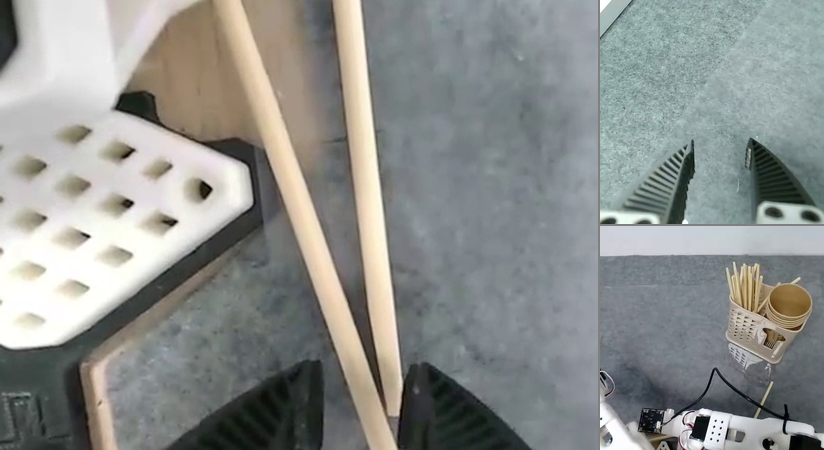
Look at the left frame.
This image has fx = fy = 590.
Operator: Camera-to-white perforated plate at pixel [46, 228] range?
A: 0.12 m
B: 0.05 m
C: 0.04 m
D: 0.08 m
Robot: A
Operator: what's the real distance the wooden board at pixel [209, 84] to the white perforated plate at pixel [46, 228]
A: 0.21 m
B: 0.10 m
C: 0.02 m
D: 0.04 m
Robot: D
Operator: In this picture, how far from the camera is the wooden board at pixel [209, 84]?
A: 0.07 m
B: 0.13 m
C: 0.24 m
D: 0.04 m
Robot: B
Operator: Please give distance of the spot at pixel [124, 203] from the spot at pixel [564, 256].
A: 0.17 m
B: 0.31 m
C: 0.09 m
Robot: C
